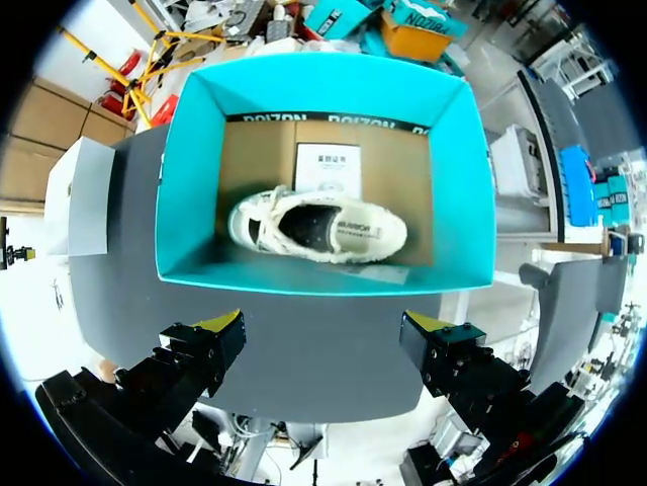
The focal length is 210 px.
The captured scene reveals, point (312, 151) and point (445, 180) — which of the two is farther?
point (312, 151)

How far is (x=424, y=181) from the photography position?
34.4cm

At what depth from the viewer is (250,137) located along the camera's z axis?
34.0 centimetres

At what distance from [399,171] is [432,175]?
65 millimetres

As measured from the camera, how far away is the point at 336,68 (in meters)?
0.22

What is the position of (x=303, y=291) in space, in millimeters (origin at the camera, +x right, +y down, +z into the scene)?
(-19, 46, 192)

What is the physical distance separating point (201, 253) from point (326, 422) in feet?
1.45

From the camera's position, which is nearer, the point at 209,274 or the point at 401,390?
the point at 209,274

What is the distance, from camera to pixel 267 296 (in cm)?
34.8

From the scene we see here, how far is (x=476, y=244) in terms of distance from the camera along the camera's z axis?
22.8cm

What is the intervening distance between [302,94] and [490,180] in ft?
0.95

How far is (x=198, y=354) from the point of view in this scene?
5.9 centimetres

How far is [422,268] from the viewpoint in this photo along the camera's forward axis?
0.31 metres

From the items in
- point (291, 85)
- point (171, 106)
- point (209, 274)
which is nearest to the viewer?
point (209, 274)

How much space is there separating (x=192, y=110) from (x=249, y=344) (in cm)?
40.3

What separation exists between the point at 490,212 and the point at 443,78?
7.70 inches

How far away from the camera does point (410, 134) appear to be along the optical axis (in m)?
0.34

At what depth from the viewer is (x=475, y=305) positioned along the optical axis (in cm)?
100.1

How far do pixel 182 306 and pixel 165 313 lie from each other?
6.2cm

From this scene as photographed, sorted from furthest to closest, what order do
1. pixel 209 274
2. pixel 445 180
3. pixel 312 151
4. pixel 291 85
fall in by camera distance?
pixel 312 151 > pixel 445 180 > pixel 291 85 > pixel 209 274

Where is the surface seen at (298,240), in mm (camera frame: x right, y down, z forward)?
(-34, -1, 274)

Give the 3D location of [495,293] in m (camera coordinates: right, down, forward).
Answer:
(1.086, 0.332, 1.009)

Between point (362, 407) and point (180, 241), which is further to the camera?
point (362, 407)
